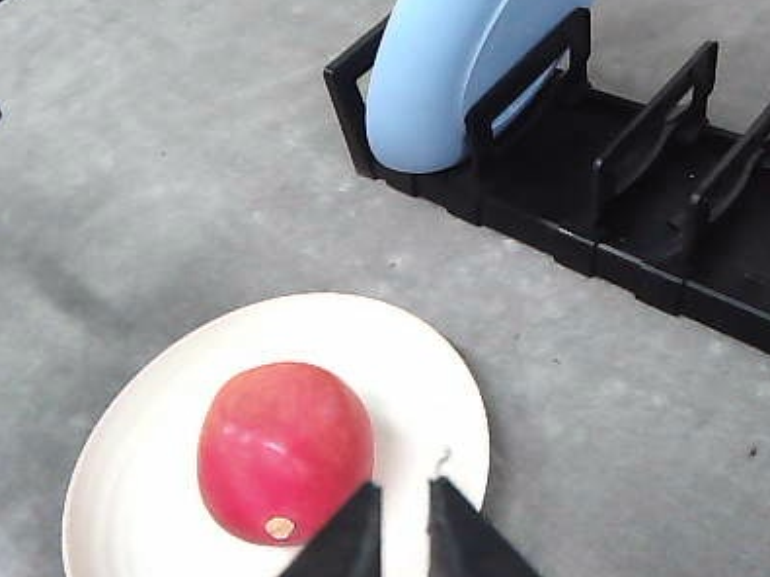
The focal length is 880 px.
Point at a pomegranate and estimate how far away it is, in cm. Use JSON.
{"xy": [289, 429], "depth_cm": 35.6}
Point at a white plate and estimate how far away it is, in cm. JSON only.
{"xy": [158, 576], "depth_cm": 39.8}
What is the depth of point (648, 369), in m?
0.422
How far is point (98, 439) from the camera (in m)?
0.437
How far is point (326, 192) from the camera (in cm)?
55.6
